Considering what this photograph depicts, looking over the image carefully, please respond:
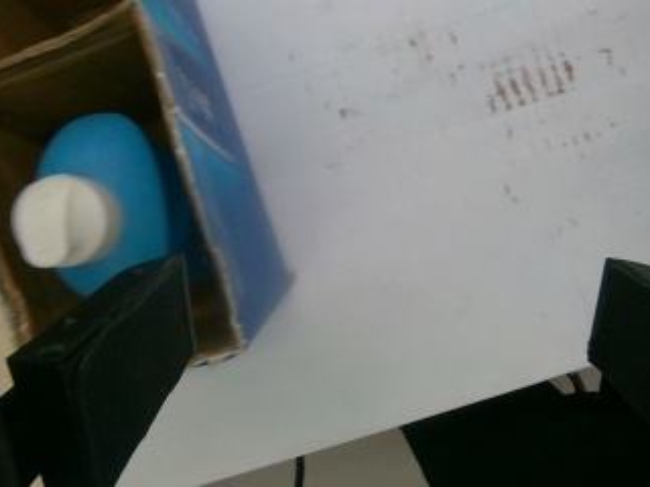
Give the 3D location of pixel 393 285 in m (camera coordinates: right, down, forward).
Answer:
(0.056, 0.034, 0.356)

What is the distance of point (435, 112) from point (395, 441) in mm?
675

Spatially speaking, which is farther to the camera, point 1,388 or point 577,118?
point 1,388

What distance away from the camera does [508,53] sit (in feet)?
1.106

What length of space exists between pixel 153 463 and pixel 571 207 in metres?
0.407

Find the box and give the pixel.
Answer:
[220,173]

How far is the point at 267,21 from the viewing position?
33.9 centimetres

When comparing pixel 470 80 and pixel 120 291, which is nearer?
pixel 120 291

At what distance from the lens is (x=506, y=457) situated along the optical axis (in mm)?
439

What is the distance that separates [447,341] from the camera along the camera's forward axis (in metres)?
0.359

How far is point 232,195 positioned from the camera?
0.250 meters

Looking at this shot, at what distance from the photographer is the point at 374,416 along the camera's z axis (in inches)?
14.37

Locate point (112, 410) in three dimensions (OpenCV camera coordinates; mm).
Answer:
(-33, 26, 70)

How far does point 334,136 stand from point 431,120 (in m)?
0.078

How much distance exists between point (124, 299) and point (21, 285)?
16.2 cm

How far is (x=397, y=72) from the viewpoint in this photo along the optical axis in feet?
1.117

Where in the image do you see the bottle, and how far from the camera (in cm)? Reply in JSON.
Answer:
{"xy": [112, 191], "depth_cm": 17.9}

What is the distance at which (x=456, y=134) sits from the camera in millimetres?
344

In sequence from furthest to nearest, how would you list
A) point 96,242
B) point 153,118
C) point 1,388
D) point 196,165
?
point 1,388, point 153,118, point 196,165, point 96,242
